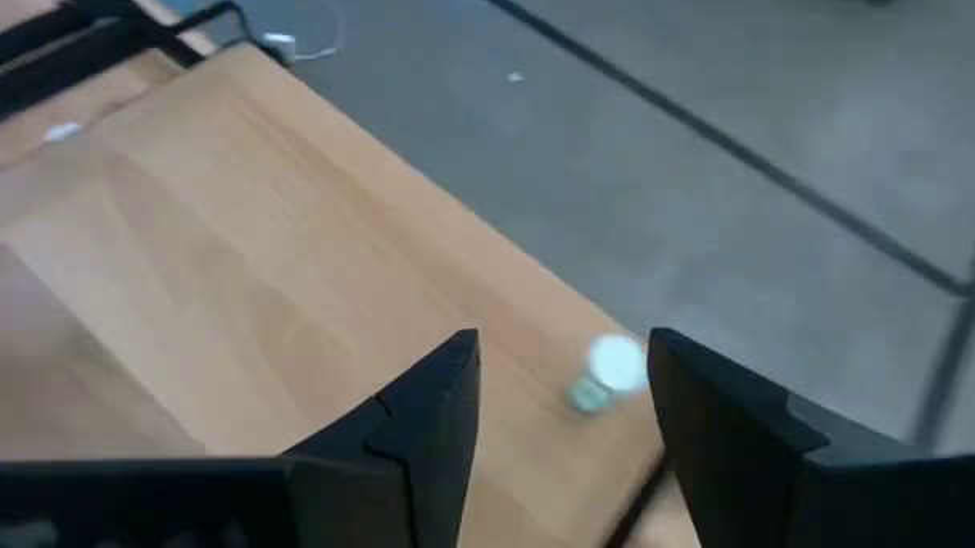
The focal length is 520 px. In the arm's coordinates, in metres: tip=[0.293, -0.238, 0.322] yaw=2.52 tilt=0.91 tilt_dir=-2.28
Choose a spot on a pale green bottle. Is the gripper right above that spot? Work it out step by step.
Pale green bottle: pixel (606, 369)
Spot straight below the gripper: (506, 479)
Error right in the image ≈ 0.040 m
Error up in the image ≈ 0.039 m
Image right, in the arm's axes = (cos(yaw), sin(yaw)) = (cos(2.52), sin(2.52)) = (-0.813, 0.582)
Image up, in the arm's axes = (-sin(yaw), cos(yaw)) = (-0.582, -0.813)
Move = error right × image right + error up × image up = 0.040 × (-0.813, 0.582) + 0.039 × (-0.582, -0.813) = (-0.055, -0.008) m
New position = tip + move = (0.293, -0.238) + (-0.055, -0.008) = (0.238, -0.246) m
Distance to move = √((-0.055)² + (-0.008)²) = 0.056 m
Lined up (within 0.02 m)? 0.056 ≥ 0.02, so no
